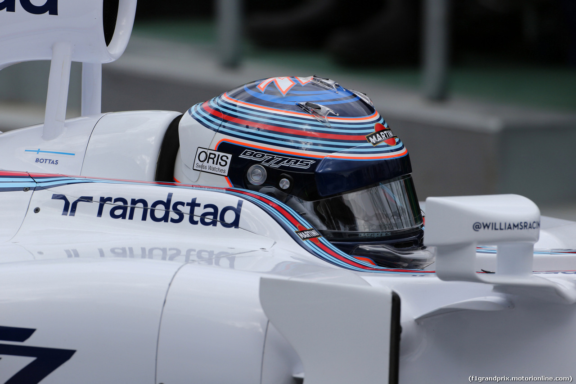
Can you tell how far the sponsor decal at column 157, row 210 is from the camera, in m?
Answer:
1.20 m, roughly.
depth of the helmet visor at column 366, row 211
Report lengths in m.
Answer:
About 1.28 m from the camera.
Depth to the racing helmet, please. Report lengths in m.
Answer:
It's 1.27 m away.
Say which is more distant from the camera: point column 5, row 144 or point column 449, row 318.
Answer:
Point column 5, row 144 is the farther one.
What's the depth to point column 47, row 186, in m?
Answer:
Close to 1.24 m.
